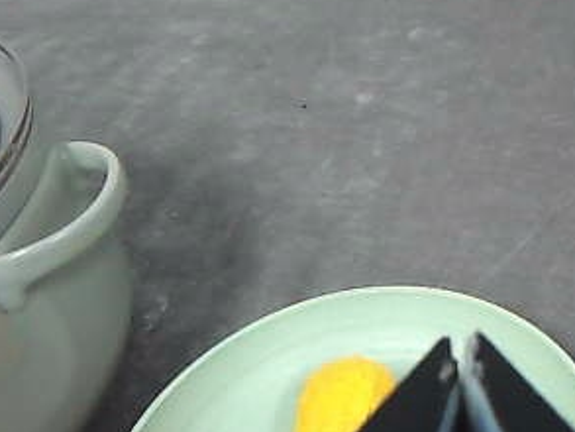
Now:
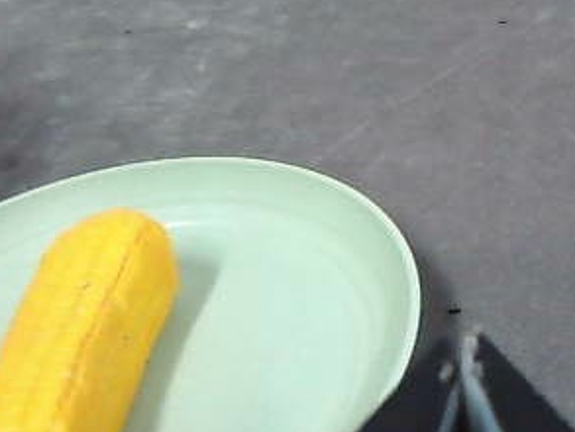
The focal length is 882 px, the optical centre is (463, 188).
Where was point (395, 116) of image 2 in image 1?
[561, 222]
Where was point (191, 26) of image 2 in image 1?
[360, 101]
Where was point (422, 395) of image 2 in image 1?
on the gripper
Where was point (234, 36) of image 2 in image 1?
[401, 115]
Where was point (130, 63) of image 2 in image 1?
[312, 145]
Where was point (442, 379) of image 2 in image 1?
on the gripper
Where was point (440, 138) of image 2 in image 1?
out of view
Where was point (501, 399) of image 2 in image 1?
on the gripper
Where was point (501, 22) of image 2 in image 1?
out of view
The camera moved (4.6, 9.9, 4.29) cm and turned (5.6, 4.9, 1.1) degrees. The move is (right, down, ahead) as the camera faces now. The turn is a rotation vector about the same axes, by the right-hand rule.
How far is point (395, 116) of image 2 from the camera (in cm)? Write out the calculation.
Match in image 1: (561, 222)
Lens distortion: small
Without the rotation = (561, 222) rotated by (-5.6, -4.9, -1.1) degrees = (487, 307)
Disparity in y = 307 - 116 = 191 px
Pixels from centre = 307 - 188 = 119 px
Depth = (focal length × move down - pixels from centre × move ahead) / disparity = (882 × 9.9 - 119 × 4.29) / 191 = (8731.8 - 510.51) / 191 = 8221.29 / 191 = 43.0 cm
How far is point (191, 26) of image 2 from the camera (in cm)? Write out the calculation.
Match in image 1: (360, 101)
Lens distortion: small
Without the rotation = (360, 101) rotated by (-5.6, -4.9, -1.1) degrees = (282, 190)
Disparity in y = 190 - 26 = 164 px
Pixels from centre = 190 - 188 = 2 px
Depth = (focal length × move down - pixels from centre × move ahead) / disparity = (882 × 9.9 - 2 × 4.29) / 164 = (8731.8 - 8.58) / 164 = 8723.22 / 164 = 53.2 cm
